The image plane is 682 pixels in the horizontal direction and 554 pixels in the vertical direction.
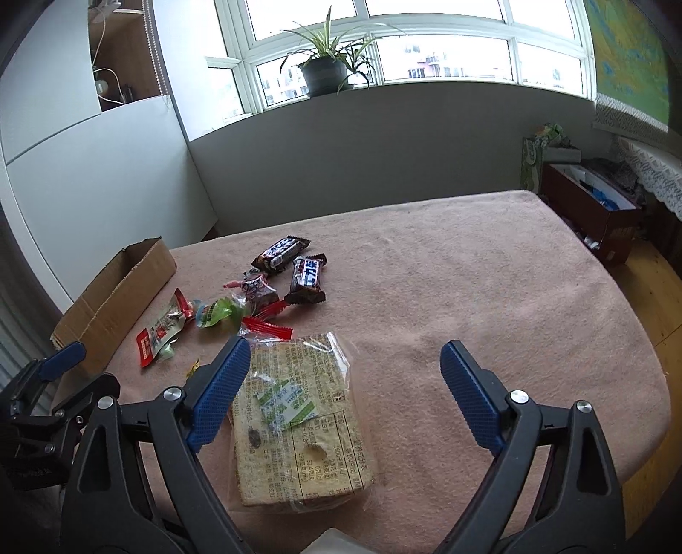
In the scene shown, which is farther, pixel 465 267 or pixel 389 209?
pixel 389 209

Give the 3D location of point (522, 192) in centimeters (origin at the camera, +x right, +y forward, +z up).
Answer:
(28.7, 33.3, 12.1)

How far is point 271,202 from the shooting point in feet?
2.717

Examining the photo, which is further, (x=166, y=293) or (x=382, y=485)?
(x=166, y=293)

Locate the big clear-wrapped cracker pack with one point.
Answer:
(299, 422)

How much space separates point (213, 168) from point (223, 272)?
595 millimetres

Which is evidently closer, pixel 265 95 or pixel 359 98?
pixel 359 98

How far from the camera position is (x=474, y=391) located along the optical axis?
75 mm

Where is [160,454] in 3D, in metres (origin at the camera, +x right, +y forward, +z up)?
(-0.046, 0.041, -0.047)

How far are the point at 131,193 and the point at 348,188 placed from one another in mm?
633

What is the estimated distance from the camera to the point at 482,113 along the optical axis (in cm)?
60.4

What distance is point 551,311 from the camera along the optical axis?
177 mm

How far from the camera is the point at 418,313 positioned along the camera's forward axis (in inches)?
8.71

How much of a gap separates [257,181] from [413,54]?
44.61 inches

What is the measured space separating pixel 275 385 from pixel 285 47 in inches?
60.76

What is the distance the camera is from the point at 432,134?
66.8 centimetres

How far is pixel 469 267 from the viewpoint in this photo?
24.9cm

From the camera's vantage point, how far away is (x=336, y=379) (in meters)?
0.137
